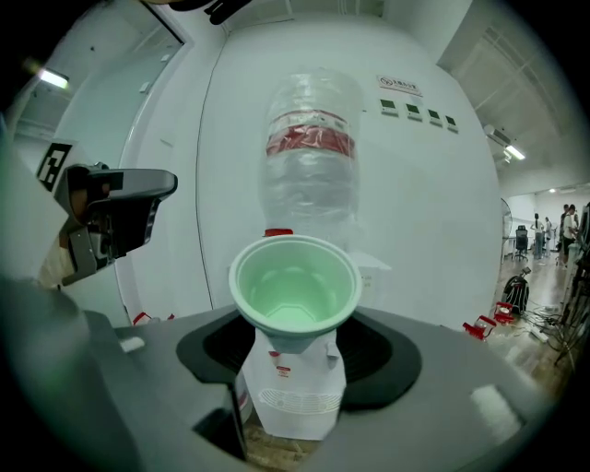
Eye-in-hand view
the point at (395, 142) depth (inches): 17.7
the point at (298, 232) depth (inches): 11.6
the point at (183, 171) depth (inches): 23.6
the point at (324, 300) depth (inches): 4.2
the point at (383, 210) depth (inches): 18.5
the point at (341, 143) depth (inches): 10.4
